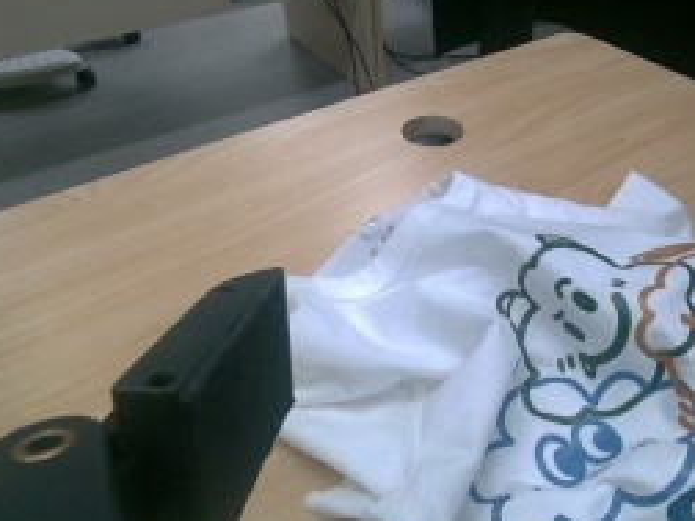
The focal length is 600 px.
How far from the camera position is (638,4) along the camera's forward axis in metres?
1.267

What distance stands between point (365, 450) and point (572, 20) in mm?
1533

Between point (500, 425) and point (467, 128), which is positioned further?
point (467, 128)

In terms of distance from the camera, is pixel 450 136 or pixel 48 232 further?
pixel 450 136

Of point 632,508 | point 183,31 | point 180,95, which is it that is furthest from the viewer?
point 183,31

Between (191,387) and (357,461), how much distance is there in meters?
0.192

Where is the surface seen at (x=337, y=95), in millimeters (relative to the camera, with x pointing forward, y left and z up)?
(1746, 22, 474)

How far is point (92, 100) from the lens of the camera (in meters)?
1.802

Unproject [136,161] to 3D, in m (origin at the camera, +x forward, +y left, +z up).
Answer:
(1.554, 0.507, 0.242)

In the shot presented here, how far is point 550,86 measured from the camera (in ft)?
1.691

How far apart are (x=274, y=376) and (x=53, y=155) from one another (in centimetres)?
169.1

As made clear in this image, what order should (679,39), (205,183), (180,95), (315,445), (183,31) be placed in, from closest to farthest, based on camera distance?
(315,445), (205,183), (679,39), (180,95), (183,31)

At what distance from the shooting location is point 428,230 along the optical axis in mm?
316

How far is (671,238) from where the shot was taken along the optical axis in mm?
301

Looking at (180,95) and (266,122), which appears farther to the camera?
(180,95)

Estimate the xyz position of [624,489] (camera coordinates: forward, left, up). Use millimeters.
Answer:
(223, -110, -91)

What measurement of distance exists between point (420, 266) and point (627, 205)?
150mm

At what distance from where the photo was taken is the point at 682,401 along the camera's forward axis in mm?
237

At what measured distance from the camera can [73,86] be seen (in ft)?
6.149

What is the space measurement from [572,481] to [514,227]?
12.5 cm

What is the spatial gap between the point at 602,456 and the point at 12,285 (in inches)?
13.25

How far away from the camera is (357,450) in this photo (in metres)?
0.254

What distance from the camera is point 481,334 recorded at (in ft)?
0.889
